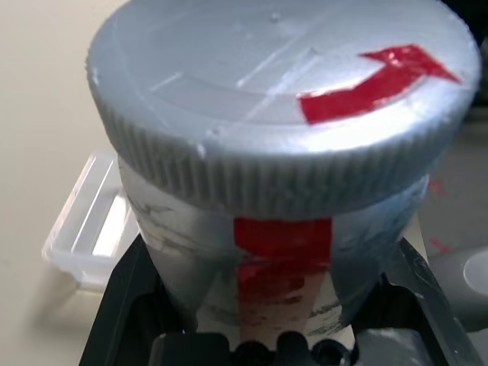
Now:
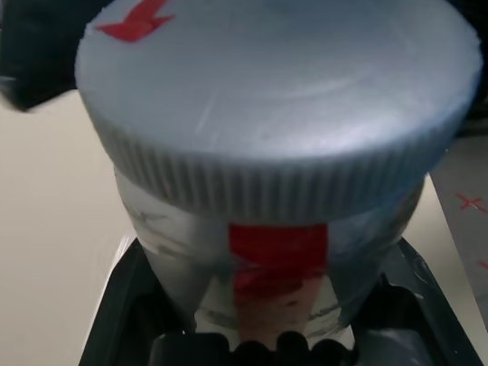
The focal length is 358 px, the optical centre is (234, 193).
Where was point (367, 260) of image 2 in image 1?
on the gripper
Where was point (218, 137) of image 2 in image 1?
moved
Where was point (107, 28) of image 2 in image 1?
moved
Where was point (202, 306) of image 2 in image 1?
on the gripper
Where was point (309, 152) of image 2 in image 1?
moved
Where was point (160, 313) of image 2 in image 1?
on the gripper
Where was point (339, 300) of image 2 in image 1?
on the gripper
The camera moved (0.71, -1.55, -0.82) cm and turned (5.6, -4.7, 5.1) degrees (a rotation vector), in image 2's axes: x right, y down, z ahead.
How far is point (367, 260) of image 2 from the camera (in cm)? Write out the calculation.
In image 1: it moves with the camera, so can't triangulate
Depth: about 6.8 cm
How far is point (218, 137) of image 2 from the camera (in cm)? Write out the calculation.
In image 1: it moved, so can't triangulate
Depth: about 4.6 cm
